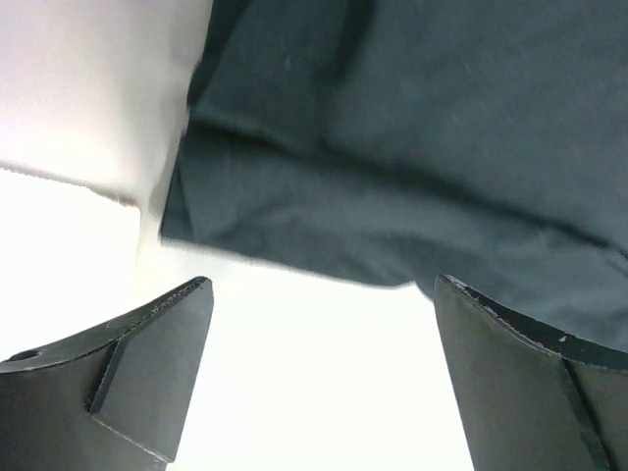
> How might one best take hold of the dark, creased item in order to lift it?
Pinch a raised fold or edge
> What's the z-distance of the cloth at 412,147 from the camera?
about 7.5 inches
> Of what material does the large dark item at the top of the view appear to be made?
Soft fabric
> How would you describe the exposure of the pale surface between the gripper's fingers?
The pale surface is very bright and appears overexposed.
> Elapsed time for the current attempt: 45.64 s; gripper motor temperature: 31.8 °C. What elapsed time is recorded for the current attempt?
The recorded elapsed time is 45.64 s.
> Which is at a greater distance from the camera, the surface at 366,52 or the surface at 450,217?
the surface at 450,217
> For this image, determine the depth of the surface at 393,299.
about 10.5 inches
